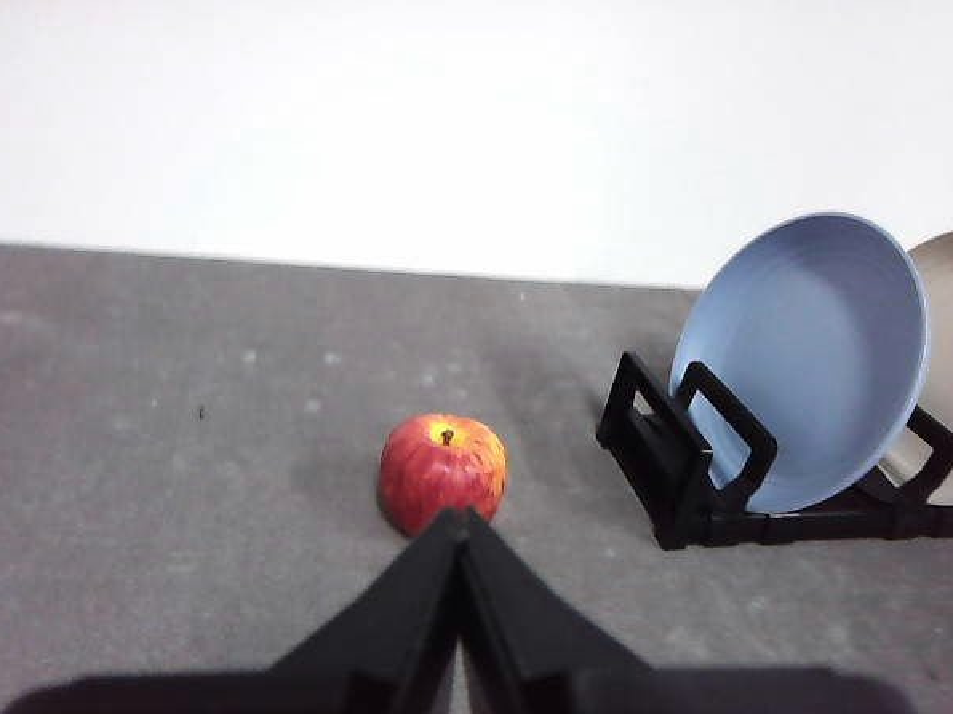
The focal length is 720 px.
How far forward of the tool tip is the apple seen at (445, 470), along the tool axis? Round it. About 25 cm along the axis.
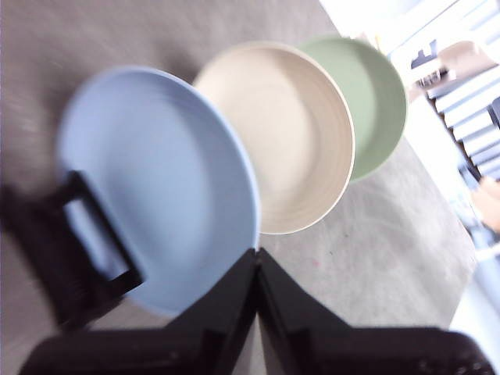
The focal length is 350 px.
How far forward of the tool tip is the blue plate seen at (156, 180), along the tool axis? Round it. About 18 cm along the axis.
